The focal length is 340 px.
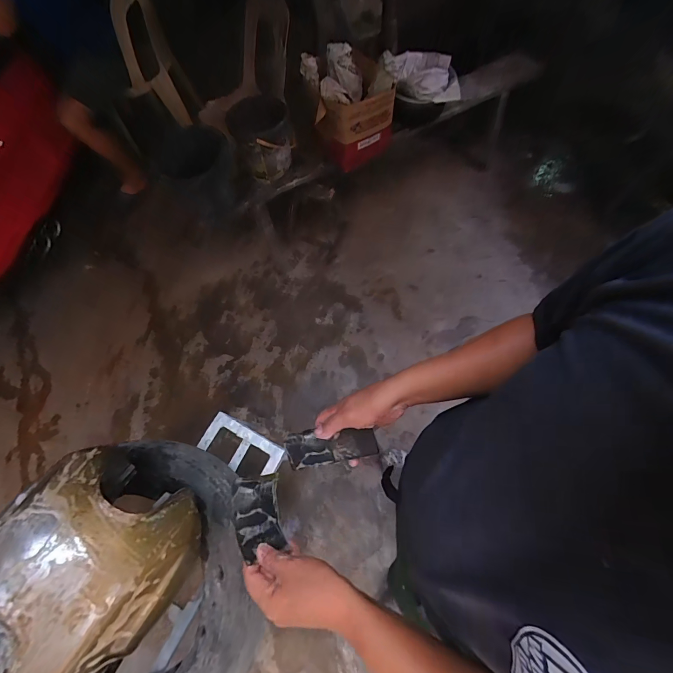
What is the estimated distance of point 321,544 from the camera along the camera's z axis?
4.266 feet

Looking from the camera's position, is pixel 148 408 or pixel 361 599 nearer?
pixel 361 599

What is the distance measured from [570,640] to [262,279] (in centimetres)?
167.7

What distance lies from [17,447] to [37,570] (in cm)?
143.5

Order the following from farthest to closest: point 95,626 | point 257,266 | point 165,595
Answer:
1. point 257,266
2. point 165,595
3. point 95,626

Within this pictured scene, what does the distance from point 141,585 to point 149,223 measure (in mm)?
1933

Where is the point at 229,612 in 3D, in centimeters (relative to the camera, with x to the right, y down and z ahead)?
(-18.6, 48.0, 59.1)

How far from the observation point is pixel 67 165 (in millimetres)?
1628

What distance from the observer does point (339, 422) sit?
478mm

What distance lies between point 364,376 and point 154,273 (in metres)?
1.162

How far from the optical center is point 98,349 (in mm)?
1643

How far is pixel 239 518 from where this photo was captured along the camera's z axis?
0.458m

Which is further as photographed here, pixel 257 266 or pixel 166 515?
pixel 257 266

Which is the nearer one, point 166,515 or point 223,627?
point 166,515

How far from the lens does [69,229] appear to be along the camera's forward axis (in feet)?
5.726

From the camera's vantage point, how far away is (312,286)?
1.784 m

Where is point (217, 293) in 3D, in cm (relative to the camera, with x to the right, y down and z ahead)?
(-60.1, -21.9, 172.0)

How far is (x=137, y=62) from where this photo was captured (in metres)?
1.635

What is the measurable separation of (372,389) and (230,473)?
45.6cm

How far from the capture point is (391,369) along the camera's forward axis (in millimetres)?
1541

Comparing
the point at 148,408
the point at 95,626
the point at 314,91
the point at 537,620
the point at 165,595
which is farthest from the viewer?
the point at 148,408

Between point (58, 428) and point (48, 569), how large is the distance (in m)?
1.349

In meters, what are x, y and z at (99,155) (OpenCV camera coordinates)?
(-1.184, -0.900, 1.691)
